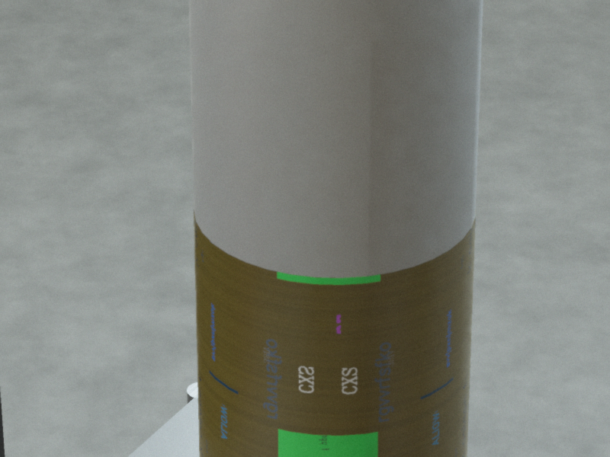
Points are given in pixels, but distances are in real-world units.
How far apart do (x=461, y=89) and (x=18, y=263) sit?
240.2 cm

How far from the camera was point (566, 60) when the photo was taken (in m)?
3.637

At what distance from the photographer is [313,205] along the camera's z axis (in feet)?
2.566

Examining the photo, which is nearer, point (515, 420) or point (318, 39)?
point (318, 39)

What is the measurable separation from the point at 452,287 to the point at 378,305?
2.9cm

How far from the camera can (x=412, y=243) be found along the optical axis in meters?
0.795

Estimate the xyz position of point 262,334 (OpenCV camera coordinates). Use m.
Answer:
(-0.013, 0.032, 0.810)

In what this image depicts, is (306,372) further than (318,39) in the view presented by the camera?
Yes

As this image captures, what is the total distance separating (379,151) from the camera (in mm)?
775

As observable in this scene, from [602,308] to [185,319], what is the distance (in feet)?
1.573

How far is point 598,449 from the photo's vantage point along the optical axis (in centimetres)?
281.3

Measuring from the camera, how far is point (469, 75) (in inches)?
31.02

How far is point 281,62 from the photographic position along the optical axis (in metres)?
0.762

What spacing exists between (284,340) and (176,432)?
0.661 feet

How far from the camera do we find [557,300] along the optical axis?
3080 millimetres

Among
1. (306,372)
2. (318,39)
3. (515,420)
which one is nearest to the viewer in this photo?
(318,39)

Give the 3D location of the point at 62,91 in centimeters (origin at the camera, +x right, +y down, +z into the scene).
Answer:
(-32.3, -18.4, 355.5)

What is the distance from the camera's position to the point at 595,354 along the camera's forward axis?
297.7 centimetres

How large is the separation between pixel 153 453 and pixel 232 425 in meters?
0.157

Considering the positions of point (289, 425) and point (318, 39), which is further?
point (289, 425)

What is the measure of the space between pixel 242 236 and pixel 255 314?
0.026 m

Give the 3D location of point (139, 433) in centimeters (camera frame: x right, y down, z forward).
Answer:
(-17.7, 21.9, 283.9)

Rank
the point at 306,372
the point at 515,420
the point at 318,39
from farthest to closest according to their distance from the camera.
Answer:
1. the point at 515,420
2. the point at 306,372
3. the point at 318,39
